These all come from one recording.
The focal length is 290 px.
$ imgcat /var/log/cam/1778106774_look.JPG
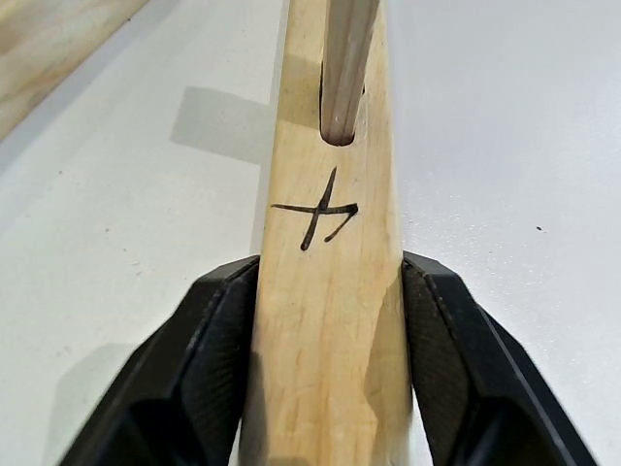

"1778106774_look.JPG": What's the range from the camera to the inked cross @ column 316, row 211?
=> 9.4 centimeters.
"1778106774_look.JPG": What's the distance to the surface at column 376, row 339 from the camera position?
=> 7.8 centimeters.
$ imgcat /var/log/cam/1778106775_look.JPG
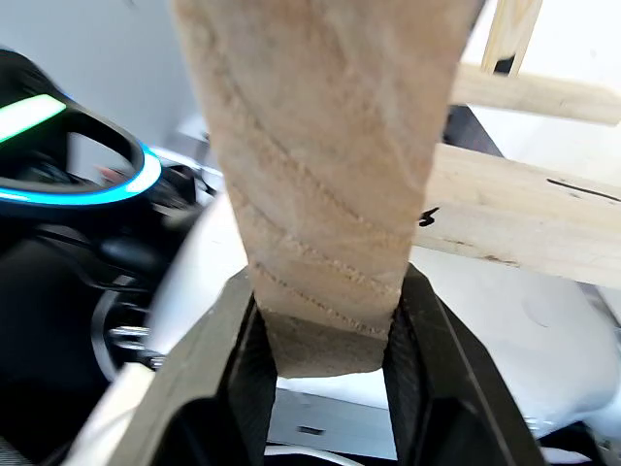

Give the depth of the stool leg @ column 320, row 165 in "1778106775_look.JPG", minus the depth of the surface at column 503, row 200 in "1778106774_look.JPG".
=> -7.4 centimeters.
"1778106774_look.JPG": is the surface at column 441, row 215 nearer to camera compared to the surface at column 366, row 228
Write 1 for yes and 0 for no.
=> 0
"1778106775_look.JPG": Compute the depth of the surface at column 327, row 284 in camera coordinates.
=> 6.1 centimeters.
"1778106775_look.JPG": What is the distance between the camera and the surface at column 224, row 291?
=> 7.0 centimeters.
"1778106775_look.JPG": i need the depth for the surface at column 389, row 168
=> 5.3 centimeters.
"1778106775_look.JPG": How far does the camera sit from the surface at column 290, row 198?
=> 5.5 centimeters.
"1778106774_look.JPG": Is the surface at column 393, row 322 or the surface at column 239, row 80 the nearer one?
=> The surface at column 393, row 322.
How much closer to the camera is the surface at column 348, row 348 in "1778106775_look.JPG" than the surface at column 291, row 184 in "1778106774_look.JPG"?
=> 2.5 centimeters.
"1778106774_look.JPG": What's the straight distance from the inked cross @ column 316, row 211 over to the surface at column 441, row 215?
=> 5.8 centimeters.
